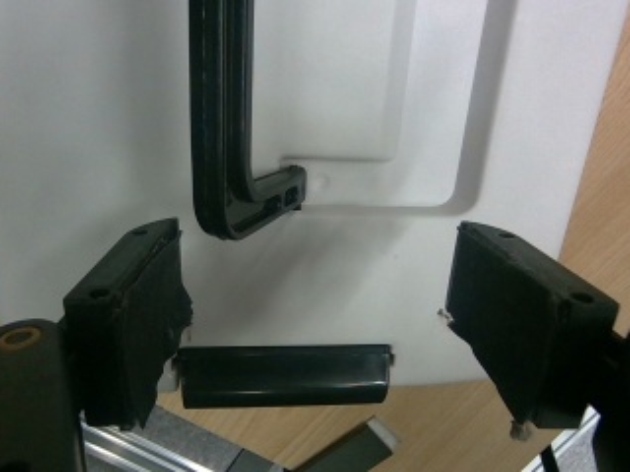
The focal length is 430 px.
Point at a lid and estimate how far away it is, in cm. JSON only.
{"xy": [87, 126], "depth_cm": 11.8}
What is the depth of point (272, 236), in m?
0.133
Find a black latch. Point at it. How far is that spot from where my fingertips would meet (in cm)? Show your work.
Where the fingertips would meet: at (316, 260), depth ≈ 11.2 cm
Black latch: at (278, 376), depth ≈ 14.2 cm
Ahead = object depth - fingertip depth = 14.2 - 11.2 = 3.0 cm
Right of the fingertips ≈ -1.0 cm
Down from the fingertips ≈ 4.1 cm
Total distance = √(ahead² + right² + down²) = √(3.0² + (-1.0)² + 4.1²) = 5.2 cm
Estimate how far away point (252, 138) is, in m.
0.123
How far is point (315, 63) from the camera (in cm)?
11.9
